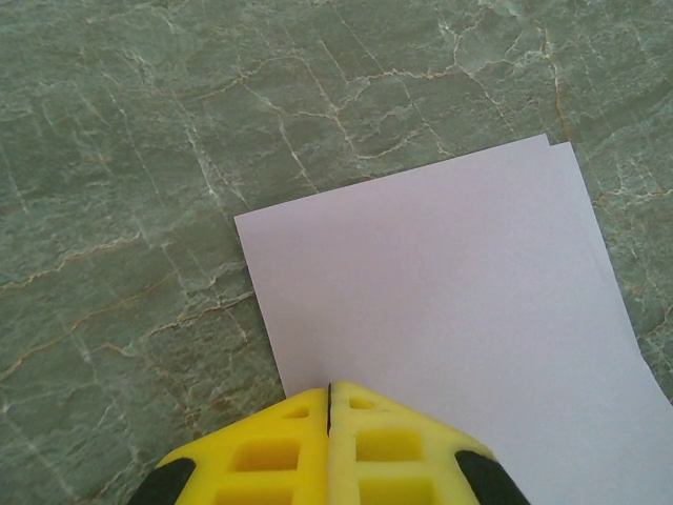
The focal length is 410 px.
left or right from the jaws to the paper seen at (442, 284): right
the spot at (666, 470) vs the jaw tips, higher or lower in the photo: lower
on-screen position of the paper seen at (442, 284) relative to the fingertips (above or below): above
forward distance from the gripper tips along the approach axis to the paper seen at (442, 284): 0.9 inches
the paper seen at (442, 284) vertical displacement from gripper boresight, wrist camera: up 0.7 inches
